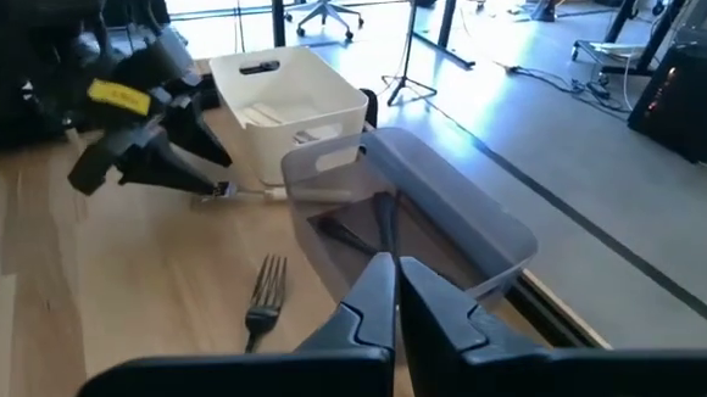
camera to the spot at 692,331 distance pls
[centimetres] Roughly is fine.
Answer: It's 133 cm away.
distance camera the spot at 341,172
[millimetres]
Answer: Close to 399 mm.
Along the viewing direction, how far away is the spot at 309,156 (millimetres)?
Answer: The camera is 370 mm from the spot at 309,156.
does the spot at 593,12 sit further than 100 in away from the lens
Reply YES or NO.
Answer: YES
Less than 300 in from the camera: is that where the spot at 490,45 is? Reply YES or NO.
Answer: YES
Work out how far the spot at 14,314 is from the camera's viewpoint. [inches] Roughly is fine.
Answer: About 12 in from the camera.
